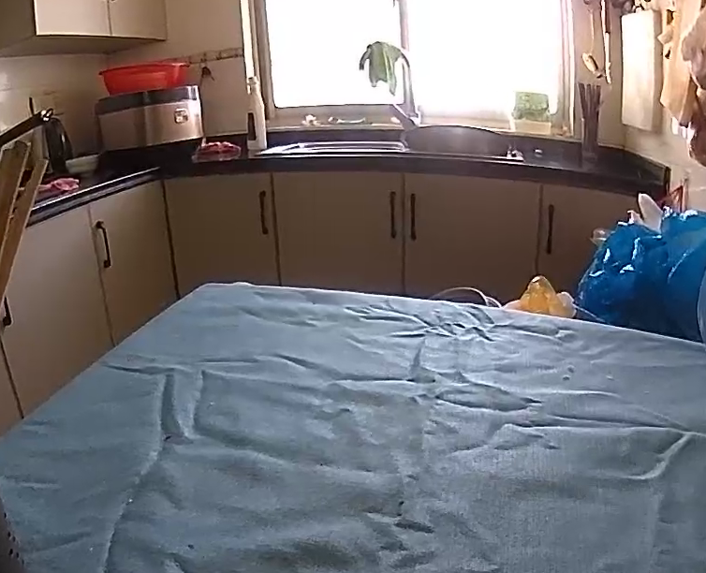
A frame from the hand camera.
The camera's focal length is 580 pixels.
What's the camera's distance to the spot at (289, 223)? 166 cm
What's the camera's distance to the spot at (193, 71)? 213 cm
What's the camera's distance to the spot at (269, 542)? 29 cm
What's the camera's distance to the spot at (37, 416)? 41 cm
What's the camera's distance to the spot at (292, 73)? 219 cm
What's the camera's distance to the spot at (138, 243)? 159 cm
